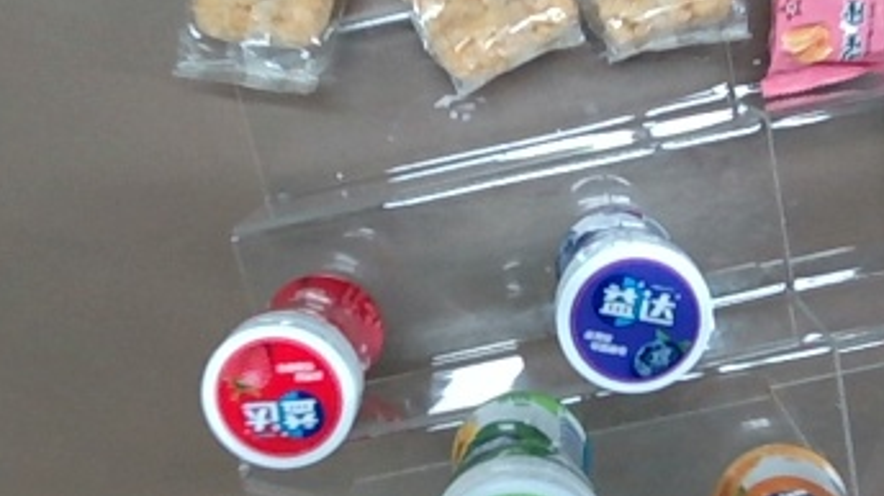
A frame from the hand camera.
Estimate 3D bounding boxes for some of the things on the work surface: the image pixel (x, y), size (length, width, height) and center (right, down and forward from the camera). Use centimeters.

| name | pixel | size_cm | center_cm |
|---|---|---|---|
| clear plastic container | [283, 389] | [5.6, 5.3, 17.0] | [-4.8, 3.6, 44.0] |

